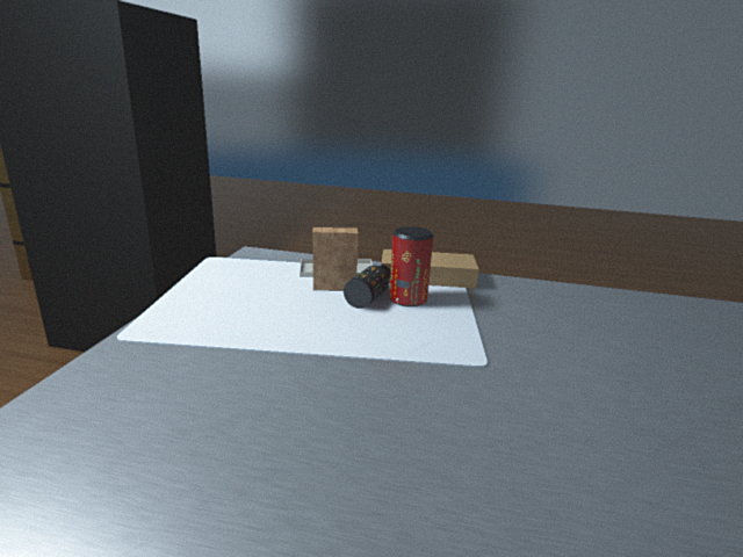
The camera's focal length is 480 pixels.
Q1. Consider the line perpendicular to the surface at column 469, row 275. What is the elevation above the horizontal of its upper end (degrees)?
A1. 0°.

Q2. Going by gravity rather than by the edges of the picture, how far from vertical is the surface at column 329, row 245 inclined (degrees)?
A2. 0°.

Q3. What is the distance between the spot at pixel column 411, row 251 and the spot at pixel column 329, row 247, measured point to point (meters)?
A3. 0.147 meters.

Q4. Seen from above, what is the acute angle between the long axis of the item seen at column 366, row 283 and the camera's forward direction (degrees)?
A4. 23°.

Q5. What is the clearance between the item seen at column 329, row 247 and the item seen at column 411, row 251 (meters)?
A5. 0.061 meters.

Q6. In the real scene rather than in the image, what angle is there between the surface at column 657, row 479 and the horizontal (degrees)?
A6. 0°.

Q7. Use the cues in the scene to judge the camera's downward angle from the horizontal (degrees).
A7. 22°.

